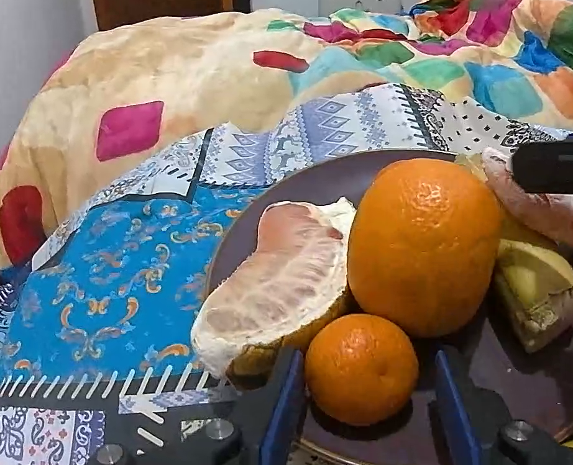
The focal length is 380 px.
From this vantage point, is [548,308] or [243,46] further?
[243,46]

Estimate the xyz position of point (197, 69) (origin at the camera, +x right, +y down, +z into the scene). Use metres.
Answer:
(-0.139, -0.236, 0.514)

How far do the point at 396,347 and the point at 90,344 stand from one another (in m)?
0.153

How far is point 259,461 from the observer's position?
0.071m

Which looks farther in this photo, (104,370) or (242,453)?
(104,370)

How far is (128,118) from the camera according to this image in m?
0.443

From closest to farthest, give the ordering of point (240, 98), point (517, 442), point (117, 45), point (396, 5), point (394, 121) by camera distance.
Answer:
point (517, 442)
point (394, 121)
point (240, 98)
point (117, 45)
point (396, 5)

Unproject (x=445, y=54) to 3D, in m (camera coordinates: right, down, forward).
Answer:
(0.242, -0.296, 0.534)

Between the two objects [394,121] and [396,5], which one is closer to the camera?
[394,121]

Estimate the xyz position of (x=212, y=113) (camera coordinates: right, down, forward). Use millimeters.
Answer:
(-91, -137, 427)

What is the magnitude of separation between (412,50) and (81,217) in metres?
0.540

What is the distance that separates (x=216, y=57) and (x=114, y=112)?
18.6cm

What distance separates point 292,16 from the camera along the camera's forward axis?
0.807 m

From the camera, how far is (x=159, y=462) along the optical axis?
7.1 cm

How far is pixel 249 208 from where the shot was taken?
21.0 cm

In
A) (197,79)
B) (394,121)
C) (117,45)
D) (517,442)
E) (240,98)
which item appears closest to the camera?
(517,442)

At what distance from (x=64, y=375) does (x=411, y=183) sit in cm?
18.5

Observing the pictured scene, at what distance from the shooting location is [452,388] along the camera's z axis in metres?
0.084

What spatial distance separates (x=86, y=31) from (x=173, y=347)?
8.941ft

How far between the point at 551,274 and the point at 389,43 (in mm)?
593

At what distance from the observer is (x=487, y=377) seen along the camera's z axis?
12.5 cm

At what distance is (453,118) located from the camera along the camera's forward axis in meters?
0.373

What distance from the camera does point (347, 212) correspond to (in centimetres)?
19.7
